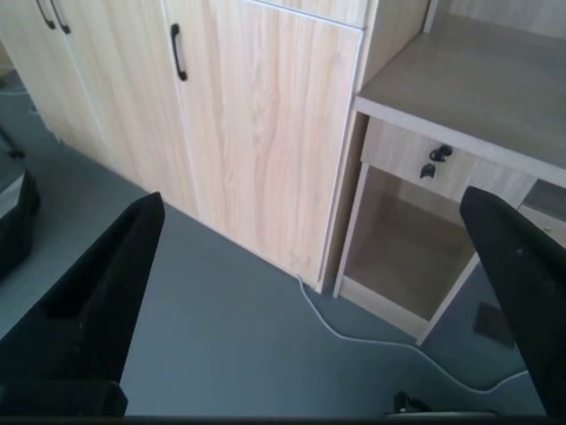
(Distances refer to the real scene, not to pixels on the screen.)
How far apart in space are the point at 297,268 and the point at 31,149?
44.95 inches

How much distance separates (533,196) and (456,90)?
0.221 m

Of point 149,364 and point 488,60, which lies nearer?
point 488,60

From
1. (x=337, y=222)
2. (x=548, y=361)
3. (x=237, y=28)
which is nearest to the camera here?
(x=548, y=361)

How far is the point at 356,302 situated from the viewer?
112.0 centimetres

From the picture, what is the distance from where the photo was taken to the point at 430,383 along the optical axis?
1005mm

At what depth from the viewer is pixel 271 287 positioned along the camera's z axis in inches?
45.55

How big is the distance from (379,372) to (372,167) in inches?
22.05

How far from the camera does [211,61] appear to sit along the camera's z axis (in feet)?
2.621

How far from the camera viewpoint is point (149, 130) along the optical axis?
1071mm

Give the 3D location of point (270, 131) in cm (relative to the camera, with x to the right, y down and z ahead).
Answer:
(-2.8, -17.0, 83.0)

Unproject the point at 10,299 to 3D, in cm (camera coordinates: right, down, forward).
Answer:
(-78.8, 25.0, 109.9)

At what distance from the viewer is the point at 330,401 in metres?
0.969

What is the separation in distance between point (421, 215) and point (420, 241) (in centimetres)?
9.4

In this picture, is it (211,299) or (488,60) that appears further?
(211,299)

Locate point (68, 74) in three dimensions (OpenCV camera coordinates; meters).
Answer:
(-0.623, -0.399, 1.124)

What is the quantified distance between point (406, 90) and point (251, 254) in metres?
0.710

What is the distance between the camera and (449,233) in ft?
3.817

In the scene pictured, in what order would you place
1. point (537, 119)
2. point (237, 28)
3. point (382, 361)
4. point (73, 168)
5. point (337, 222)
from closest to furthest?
point (537, 119) < point (237, 28) < point (337, 222) < point (382, 361) < point (73, 168)

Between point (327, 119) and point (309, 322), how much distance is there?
60.2cm

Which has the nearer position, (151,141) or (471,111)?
(471,111)

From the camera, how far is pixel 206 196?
1.117 m

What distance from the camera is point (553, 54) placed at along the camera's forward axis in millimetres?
792
